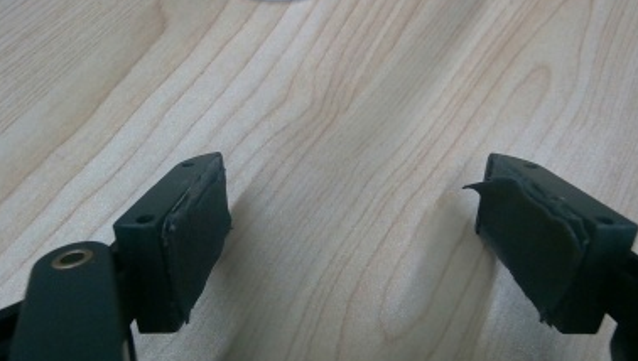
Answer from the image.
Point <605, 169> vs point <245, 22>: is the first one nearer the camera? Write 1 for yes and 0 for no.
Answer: 1
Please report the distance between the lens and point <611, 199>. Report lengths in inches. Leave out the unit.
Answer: 4.2
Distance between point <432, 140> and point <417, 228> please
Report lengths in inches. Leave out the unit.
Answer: 1.1
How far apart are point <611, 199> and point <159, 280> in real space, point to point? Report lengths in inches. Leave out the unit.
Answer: 4.8
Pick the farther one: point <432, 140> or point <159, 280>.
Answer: point <432, 140>
